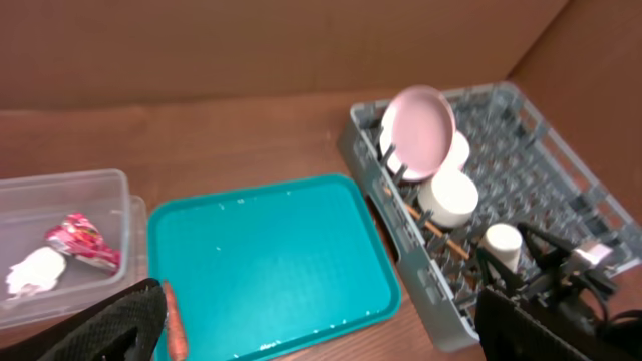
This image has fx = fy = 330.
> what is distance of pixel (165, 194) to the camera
62.1 cm
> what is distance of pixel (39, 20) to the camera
53.0 cm
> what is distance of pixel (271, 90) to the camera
80.2 cm
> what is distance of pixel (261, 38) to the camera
67.2 cm
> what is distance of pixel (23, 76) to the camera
59.9 cm
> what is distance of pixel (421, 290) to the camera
57.5 cm
